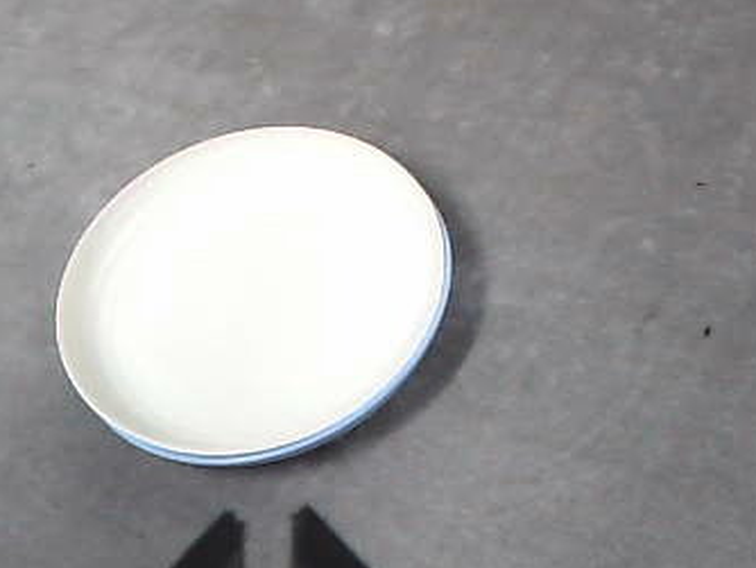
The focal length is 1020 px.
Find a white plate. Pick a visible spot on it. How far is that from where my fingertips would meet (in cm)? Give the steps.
Where the fingertips would meet: pixel (270, 544), depth ~ 12.3 cm
White plate: pixel (256, 290), depth ~ 53.6 cm
Forward = object depth - fingertip depth = 53.6 - 12.3 = 41.3 cm
Right of the fingertips ~ -0.4 cm
Down from the fingertips ~ -3.4 cm
Total distance = sqrt(forward**2 + right**2 + down**2) = sqrt(41.3**2 + (-0.4)**2 + (-3.4)**2) = 41.4 cm
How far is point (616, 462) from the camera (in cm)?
42.5
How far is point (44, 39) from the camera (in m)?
0.77
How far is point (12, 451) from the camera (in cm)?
53.6
